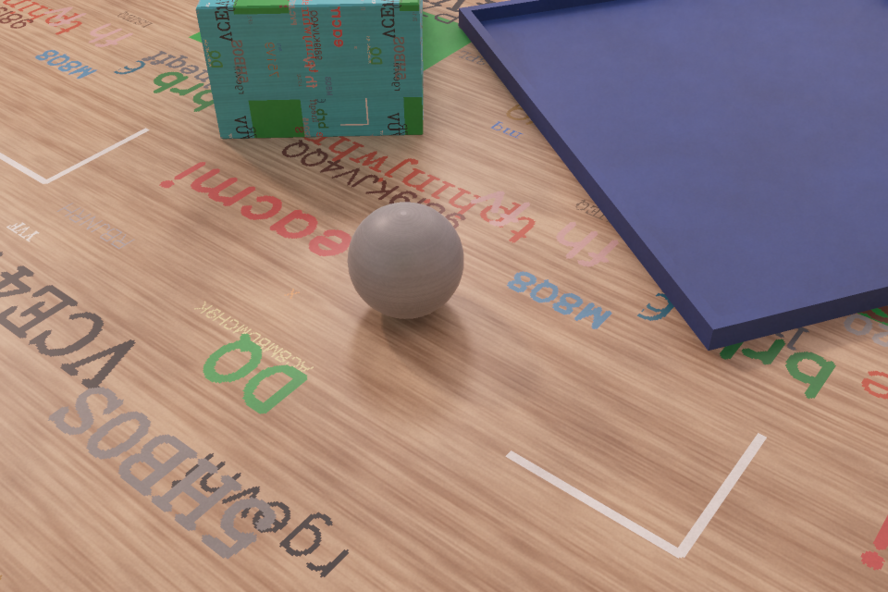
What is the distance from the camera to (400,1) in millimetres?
411

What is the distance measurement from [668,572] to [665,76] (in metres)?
0.293

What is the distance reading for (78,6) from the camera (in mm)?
568

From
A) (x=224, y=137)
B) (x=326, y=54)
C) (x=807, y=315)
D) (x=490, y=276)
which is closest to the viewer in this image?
(x=807, y=315)

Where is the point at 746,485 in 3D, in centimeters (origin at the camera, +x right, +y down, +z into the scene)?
(9.4, 5.9, 29.6)

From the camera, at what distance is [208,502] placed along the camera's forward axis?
0.293 metres

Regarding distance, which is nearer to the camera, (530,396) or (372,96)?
(530,396)

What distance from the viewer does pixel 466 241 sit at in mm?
390

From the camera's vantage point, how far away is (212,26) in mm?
414

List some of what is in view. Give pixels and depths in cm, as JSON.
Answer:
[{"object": "ball", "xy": [405, 260], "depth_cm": 32.6}]

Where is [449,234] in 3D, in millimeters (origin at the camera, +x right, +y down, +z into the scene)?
(2, -22, 336)

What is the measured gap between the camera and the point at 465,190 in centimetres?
41.9

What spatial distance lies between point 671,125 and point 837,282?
0.124 meters

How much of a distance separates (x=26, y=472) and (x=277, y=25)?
0.710 feet

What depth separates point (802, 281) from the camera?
1.195ft

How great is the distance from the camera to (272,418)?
31.9 cm

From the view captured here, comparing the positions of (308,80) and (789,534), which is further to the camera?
(308,80)

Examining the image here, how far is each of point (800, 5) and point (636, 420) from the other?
34.6 cm
